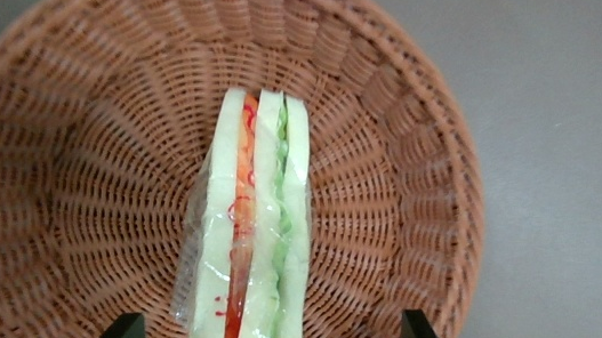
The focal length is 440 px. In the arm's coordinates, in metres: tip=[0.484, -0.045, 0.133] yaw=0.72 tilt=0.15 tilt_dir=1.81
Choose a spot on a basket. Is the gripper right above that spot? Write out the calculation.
Basket: at (83, 123)
Going straight down, the gripper lands at: (305, 285)
Offset right in the image: about -0.135 m
Offset up in the image: about 0.083 m
Image right, in the arm's axes = (cos(yaw), sin(yaw)) = (cos(0.72), sin(0.72)) = (0.752, 0.659)
Image up, in the arm's axes = (-sin(yaw), cos(yaw)) = (-0.659, 0.752)
Move = offset right * image right + offset up * image up = -0.135 * (0.752, 0.659) + 0.083 * (-0.659, 0.752) = (-0.156, -0.027) m
Target = tip + move = (0.484, -0.045) + (-0.156, -0.027) = (0.328, -0.072) m
Distance to move = sqrt((-0.156)^2 + (-0.027)^2) = 0.158 m
Lined up (within 0.02 m)? 0.158 >= 0.02, so no
